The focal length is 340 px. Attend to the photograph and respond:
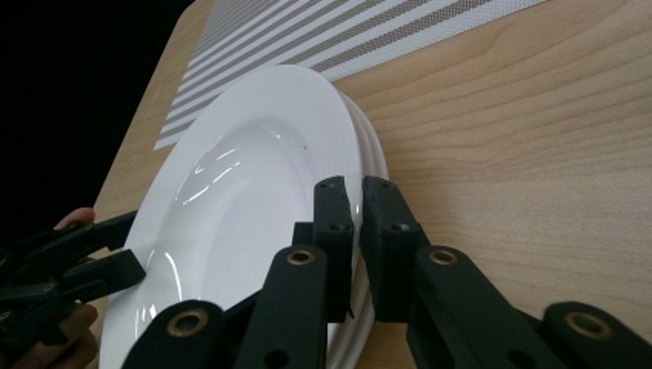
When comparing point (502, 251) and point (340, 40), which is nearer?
point (502, 251)

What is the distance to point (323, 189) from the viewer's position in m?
0.095

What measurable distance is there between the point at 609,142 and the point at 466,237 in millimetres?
61

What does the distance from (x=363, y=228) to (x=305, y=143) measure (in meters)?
0.085

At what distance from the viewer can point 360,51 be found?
0.777ft

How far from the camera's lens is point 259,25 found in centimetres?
37.8

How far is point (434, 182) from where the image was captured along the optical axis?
16.1 cm

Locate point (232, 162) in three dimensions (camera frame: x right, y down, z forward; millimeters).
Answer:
(-63, -15, 227)

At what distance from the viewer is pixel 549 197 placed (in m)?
0.127

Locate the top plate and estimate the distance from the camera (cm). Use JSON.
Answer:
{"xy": [254, 177], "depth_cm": 21.7}

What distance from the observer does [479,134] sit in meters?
0.155

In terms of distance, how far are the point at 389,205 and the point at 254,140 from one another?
0.481 ft

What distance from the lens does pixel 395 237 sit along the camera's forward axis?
0.242ft

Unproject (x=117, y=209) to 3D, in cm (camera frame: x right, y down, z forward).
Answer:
(-28.8, 3.6, 46.0)

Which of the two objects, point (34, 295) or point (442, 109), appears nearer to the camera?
point (442, 109)

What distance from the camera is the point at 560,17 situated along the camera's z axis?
0.151 meters

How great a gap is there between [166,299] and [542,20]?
263 mm

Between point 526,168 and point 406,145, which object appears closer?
point 526,168
